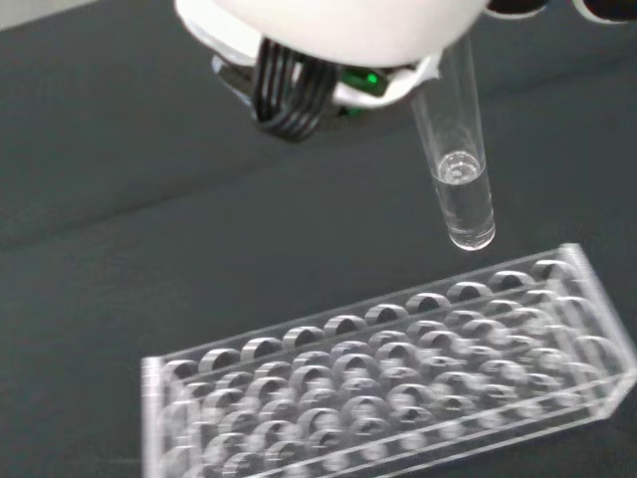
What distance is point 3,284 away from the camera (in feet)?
1.59

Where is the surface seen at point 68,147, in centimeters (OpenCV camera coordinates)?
(-23.4, -8.5, 56.7)

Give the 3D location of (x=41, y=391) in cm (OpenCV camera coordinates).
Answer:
(-19.4, 10.6, 42.6)

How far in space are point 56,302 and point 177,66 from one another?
27.2cm

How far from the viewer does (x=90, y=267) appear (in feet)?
1.58

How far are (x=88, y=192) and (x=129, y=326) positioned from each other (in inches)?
5.81

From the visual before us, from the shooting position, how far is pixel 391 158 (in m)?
0.50

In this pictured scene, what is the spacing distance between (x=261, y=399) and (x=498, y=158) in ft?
0.87

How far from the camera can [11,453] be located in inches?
15.83

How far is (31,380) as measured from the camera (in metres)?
0.43

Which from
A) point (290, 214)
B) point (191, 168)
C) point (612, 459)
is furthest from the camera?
point (191, 168)

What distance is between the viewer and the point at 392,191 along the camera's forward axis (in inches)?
19.08

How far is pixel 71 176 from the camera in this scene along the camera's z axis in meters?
0.55

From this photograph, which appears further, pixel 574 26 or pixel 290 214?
pixel 574 26

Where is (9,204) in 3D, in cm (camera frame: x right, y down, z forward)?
(-27.2, -3.1, 53.5)

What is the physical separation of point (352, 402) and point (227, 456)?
0.08 m

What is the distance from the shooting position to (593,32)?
0.56m

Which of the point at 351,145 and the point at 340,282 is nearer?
the point at 340,282

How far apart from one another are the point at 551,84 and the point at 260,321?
323 mm

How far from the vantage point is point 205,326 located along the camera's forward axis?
0.44 m

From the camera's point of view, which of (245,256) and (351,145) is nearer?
(245,256)

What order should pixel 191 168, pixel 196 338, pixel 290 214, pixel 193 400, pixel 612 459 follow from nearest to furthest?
pixel 612 459 < pixel 193 400 < pixel 196 338 < pixel 290 214 < pixel 191 168

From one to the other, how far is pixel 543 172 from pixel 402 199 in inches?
4.35
